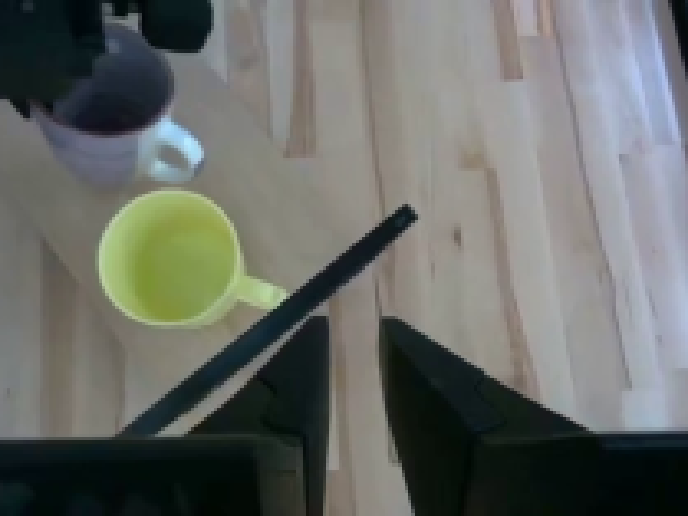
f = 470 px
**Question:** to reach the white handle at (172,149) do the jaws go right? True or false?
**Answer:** false

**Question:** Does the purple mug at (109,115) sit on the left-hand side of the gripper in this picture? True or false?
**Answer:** true

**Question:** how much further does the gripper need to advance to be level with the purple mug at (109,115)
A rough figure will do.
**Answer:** ~11 inches

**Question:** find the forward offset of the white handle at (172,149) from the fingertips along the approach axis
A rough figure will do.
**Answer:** ~9 inches

